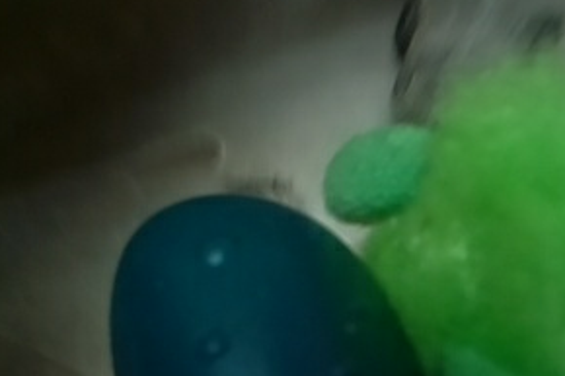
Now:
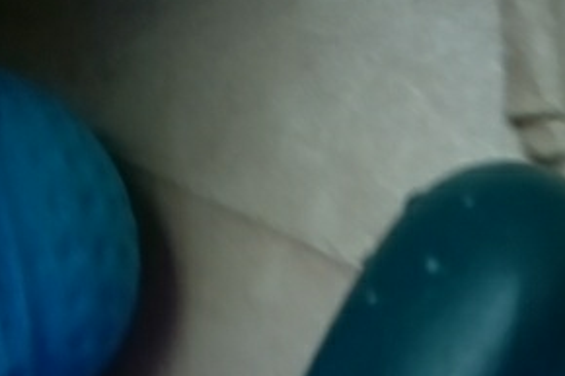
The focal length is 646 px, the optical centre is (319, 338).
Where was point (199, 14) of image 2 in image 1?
[89, 275]
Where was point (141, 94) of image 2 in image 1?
[51, 320]
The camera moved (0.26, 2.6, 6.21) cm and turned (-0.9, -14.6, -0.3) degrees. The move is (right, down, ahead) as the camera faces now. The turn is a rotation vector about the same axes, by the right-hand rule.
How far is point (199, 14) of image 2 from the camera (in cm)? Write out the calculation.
In image 1: (89, 275)
Lens distortion: too large to triangulate
Depth ≈ 8.2 cm
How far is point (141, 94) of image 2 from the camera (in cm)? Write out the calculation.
In image 1: (51, 320)
Lens distortion: small
Corrected for the turn = (51, 320) rotated by (0.9, 14.6, 0.3) degrees = (229, 310)
Shift in y = 310 − 94 = 216 px
Pixels from centre = 310 − 338 = -28 px
Depth = (focal length × move down − pixels from centre × move ahead) ÷ shift = (646 × 2.6 − (-28) × 6.21) ÷ 216 = (1679.6 − (-173.88)) ÷ 216 = 1853.48 ÷ 216 = 8.6 cm
